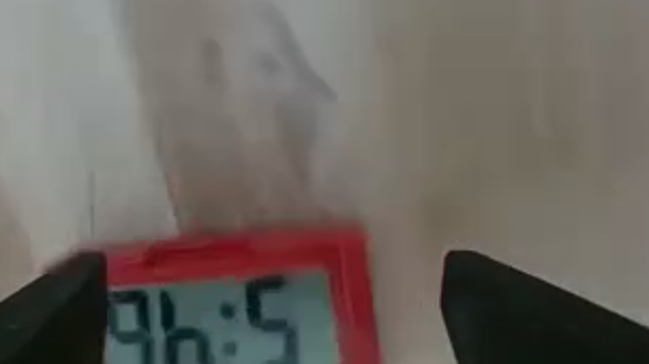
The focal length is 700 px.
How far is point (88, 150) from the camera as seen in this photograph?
5.33 inches

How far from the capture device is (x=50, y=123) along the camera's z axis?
135mm

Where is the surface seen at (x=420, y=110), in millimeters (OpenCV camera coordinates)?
(17, -13, 129)

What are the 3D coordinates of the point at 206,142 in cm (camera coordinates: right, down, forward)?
(-2.3, -0.8, 13.3)

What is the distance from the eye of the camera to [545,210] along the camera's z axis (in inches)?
5.18

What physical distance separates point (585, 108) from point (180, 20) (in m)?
0.073

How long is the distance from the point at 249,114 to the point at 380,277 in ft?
0.130

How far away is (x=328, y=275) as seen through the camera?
13.6 centimetres

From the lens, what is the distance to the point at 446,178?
131 mm

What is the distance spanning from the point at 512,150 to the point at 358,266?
3.5 cm

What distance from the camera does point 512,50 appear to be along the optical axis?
0.126 metres

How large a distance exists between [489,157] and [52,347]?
84 millimetres

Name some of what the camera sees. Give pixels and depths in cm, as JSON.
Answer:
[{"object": "red clock", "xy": [234, 328], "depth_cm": 13.8}]

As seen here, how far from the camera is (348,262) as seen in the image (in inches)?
5.33

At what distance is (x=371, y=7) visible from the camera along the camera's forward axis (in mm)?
126
